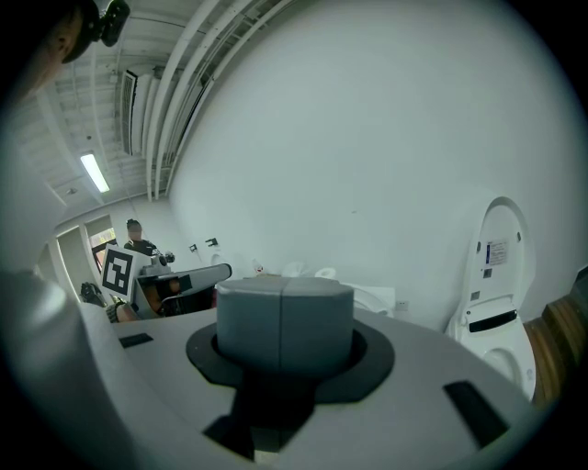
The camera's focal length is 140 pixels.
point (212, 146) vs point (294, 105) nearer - Point (294, 105)
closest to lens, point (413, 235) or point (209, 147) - Point (413, 235)
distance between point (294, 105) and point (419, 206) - 834 mm
